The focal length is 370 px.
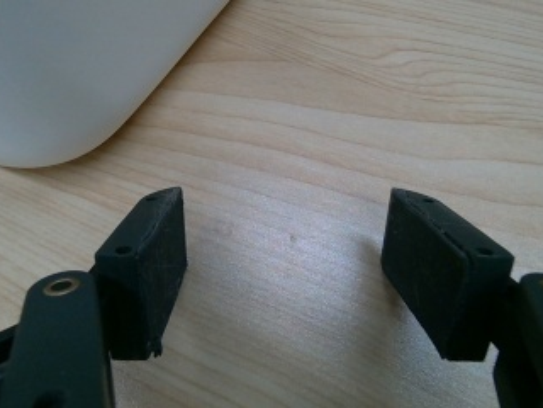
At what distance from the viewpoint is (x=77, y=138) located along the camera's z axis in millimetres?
107

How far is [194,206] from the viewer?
0.115 meters

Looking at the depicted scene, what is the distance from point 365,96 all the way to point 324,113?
0.018 metres

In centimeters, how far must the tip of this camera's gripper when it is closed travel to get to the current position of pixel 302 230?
0.6

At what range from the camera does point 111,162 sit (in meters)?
0.122

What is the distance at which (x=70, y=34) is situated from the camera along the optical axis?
0.279 feet

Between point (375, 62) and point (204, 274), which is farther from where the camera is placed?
point (375, 62)

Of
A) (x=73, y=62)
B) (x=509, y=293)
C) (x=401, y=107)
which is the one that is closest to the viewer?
(x=509, y=293)

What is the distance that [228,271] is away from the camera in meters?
0.105

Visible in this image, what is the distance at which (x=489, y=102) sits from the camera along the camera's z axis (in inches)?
5.58

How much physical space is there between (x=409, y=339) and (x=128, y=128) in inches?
4.41

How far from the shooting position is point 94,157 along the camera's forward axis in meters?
0.123

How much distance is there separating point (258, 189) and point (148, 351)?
63mm

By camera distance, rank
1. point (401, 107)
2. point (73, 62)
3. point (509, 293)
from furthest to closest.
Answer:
1. point (401, 107)
2. point (73, 62)
3. point (509, 293)

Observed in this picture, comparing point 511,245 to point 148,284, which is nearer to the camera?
point 148,284

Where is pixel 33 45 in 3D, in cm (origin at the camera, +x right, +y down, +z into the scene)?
(-5.4, -3.6, 8.0)

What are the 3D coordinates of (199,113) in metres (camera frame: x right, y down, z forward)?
(-0.027, -0.033, 0.134)

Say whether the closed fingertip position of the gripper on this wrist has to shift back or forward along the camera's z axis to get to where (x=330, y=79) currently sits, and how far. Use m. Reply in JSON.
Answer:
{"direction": "forward", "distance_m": 0.032}

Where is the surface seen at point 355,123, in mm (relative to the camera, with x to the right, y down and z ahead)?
(30, -29, 134)

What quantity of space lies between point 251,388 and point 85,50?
0.095 metres

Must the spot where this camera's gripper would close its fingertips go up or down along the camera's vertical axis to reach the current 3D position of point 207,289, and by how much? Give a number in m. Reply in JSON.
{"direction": "down", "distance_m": 0.017}

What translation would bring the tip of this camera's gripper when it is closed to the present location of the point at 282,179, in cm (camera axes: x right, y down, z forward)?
(0.0, -1.5, 0.9)

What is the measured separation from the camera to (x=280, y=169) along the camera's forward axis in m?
0.123

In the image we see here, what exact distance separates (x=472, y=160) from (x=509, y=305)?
0.250 ft

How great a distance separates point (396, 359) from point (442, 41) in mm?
131

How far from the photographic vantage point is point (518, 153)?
13.0 cm

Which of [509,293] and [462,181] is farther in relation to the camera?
[462,181]
